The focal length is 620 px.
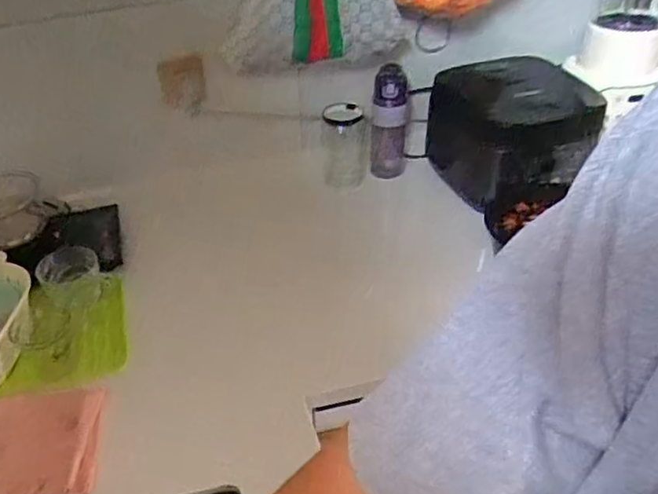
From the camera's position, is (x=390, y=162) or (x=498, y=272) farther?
(x=390, y=162)

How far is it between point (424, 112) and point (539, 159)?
31.7 cm

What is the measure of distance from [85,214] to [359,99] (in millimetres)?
634

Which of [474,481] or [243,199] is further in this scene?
[243,199]

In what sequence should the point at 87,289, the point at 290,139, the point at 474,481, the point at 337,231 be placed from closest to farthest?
the point at 474,481 → the point at 87,289 → the point at 290,139 → the point at 337,231

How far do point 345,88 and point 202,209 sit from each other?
1.459ft

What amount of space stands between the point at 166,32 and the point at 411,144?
58.3 centimetres

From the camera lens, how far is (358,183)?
56.44 inches

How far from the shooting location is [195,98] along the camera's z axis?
125.8 cm

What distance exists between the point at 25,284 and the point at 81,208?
361 mm

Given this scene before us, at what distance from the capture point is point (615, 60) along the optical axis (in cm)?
135.6

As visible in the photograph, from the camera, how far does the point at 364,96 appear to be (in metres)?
1.335

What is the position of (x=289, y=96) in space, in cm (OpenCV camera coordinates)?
(-8.5, -30.4, 128.5)

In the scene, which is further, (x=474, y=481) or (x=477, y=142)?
(x=477, y=142)

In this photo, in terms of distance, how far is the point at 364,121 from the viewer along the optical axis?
1346mm

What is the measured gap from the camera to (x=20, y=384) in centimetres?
88.9

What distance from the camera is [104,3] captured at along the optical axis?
121.7 cm

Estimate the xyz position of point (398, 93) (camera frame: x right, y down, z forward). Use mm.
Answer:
(139, -317, 1348)

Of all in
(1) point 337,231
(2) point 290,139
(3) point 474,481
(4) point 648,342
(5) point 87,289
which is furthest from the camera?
(1) point 337,231

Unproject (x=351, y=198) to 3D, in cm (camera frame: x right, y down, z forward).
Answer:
(4.7, -11.1, 147.2)

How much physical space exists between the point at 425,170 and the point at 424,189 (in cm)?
5.7

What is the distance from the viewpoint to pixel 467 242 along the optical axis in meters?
1.612

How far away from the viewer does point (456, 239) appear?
160.5 cm
